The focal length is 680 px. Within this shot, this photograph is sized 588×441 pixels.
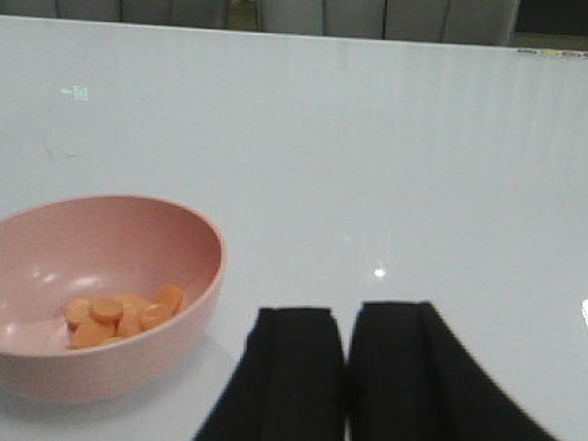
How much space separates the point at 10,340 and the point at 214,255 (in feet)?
0.354

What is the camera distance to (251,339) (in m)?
0.109

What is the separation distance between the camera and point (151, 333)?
0.982ft

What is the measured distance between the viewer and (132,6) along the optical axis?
1.346 m

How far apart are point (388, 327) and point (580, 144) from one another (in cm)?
56.1

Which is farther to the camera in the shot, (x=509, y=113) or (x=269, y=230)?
(x=509, y=113)

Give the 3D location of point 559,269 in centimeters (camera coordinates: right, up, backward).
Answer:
(17.3, -3.2, -44.2)

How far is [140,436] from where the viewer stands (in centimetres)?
32.7

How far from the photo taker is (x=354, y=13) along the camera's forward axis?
1253 millimetres

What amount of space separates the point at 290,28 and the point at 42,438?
99.9 cm

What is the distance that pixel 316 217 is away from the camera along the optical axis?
49.2cm

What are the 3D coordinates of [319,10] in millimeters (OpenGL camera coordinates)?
(47, 388, -1238)

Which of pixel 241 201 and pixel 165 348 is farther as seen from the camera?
pixel 241 201

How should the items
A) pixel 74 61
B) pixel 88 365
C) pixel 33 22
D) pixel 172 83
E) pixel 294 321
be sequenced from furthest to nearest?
pixel 33 22
pixel 74 61
pixel 172 83
pixel 88 365
pixel 294 321

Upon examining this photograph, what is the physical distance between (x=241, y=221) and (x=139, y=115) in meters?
0.214

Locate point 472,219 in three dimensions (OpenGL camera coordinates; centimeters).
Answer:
(13.0, 0.0, -49.4)

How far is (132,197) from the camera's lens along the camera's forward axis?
15.63 inches

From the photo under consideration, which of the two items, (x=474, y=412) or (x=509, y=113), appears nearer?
(x=474, y=412)

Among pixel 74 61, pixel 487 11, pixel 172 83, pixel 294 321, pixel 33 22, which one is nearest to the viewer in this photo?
pixel 294 321

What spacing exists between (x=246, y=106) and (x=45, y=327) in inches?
13.74

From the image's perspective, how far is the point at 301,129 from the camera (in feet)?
2.050

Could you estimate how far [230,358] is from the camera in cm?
36.9

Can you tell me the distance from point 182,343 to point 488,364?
0.534ft
